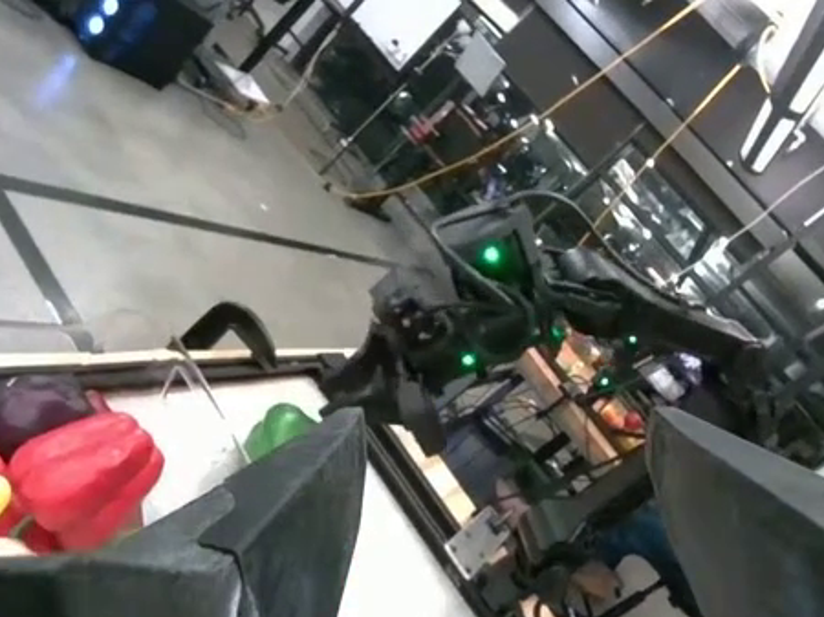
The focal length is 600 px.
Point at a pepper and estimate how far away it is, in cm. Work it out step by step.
Position in the image: (86, 469)
Endpoints: (46, 432), (127, 512)
Size in pixels = sqrt((127 - 46)^2 + (512 - 432)^2) = 114 px
Actual size ≈ 6.8 cm
Distance = focal length * actual size / size in pixels = 600 * 6.8 / 114 = 35.8 cm
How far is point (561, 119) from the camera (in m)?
4.07
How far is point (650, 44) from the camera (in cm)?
392.0
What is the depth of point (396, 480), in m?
0.75
